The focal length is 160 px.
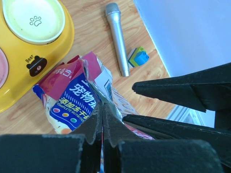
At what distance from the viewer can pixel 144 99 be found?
0.590m

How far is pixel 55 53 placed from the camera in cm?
37.8

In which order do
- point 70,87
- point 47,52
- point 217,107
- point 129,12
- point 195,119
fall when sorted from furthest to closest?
1. point 195,119
2. point 129,12
3. point 47,52
4. point 70,87
5. point 217,107

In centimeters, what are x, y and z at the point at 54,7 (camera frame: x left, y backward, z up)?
(14.9, -37.1, 19.3)

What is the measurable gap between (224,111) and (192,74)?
0.054 metres

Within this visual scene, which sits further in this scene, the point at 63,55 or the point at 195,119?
the point at 195,119

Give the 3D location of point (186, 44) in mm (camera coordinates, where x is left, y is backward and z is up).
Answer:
(-276, -630, 164)

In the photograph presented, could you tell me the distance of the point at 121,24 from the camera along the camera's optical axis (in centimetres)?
54.8

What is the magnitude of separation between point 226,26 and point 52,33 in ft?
1.730

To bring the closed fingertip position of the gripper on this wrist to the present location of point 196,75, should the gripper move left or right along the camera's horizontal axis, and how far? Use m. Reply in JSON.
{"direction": "right", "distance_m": 0.067}

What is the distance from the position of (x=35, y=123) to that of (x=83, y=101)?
0.203m

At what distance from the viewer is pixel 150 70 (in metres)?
0.619

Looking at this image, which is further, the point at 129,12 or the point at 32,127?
the point at 129,12

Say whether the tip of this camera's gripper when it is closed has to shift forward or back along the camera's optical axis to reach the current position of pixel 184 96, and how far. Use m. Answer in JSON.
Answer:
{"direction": "back", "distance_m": 0.025}

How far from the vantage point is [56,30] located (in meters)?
0.369

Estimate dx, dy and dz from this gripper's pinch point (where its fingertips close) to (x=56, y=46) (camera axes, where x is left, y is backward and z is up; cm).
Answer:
(13.1, -22.0, 11.6)

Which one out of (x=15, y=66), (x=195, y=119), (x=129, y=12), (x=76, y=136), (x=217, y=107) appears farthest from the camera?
(x=195, y=119)

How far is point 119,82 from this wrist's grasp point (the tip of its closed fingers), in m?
0.380

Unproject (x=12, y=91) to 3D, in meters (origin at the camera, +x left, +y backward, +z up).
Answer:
(0.223, -0.320, -0.011)

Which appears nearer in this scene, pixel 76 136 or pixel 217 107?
pixel 76 136

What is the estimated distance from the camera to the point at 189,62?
2.197ft

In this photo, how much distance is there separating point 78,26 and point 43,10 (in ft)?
0.355

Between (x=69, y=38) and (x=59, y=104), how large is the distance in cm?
22.3

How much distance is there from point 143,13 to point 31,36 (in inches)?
19.27

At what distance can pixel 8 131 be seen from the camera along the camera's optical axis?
33.6 cm

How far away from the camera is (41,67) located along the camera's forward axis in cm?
36.1

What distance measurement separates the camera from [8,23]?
0.301m
